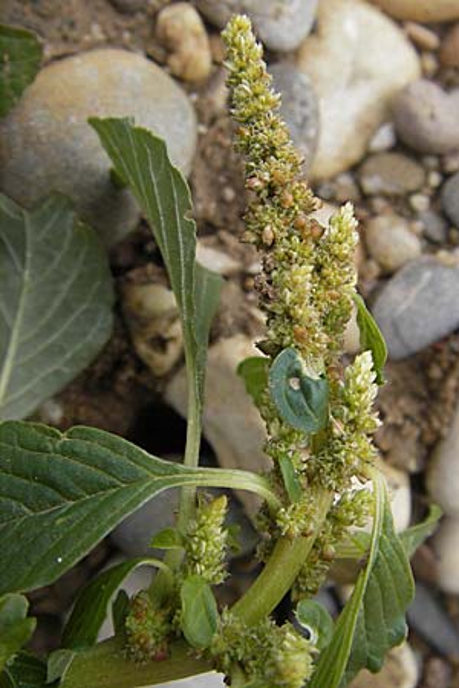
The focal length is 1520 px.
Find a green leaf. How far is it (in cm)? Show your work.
Position in the image: (166, 228)
Opposite edges: (129, 121), (199, 408)
Size in the image = sqrt((199 - 129)**2 + (408 - 121)**2) = 295 px
Actual size ~ 5.8 cm
Distance = focal length * actual size / size in the image = 1520 * 5.8 / 295 = 29.9 cm
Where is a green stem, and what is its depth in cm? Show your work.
Position in the image: (280, 571)
Opposite edges: (244, 621), (332, 496)
Size in the image = sqrt((332 - 244)**2 + (621 - 496)**2) = 153 px
Actual size ~ 2.8 cm
Distance = focal length * actual size / size in the image = 1520 * 2.8 / 153 = 27.8 cm
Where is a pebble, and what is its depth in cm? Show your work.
Position in the image: (228, 412)
Opposite edges: (211, 346), (253, 514)
Size in the image = sqrt((253 - 211)**2 + (514 - 346)**2) = 173 px
Actual size ~ 3.9 cm
Distance = focal length * actual size / size in the image = 1520 * 3.9 / 173 = 34.3 cm
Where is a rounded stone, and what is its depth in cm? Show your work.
Position in the image: (297, 107)
Opposite edges: (285, 63), (309, 167)
Size in the image = sqrt((309 - 285)**2 + (167 - 63)**2) = 107 px
Actual size ~ 2.5 cm
Distance = focal length * actual size / size in the image = 1520 * 2.5 / 107 = 35.5 cm
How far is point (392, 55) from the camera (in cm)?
37.4
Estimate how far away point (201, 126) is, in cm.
36.1
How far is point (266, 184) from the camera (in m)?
0.275
